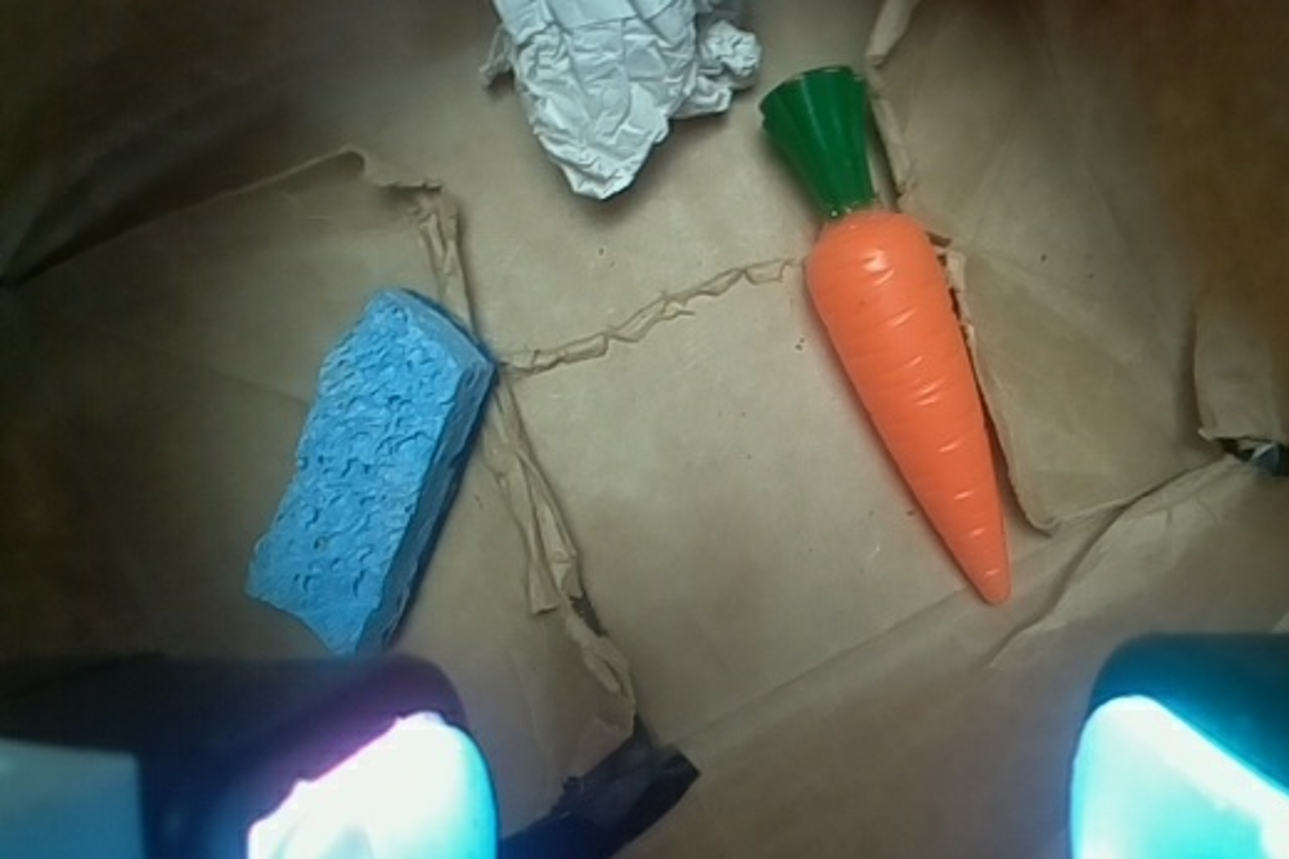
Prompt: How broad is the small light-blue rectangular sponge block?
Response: ~3 cm

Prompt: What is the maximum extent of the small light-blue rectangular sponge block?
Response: ~7 cm

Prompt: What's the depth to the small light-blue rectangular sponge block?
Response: ~16 cm

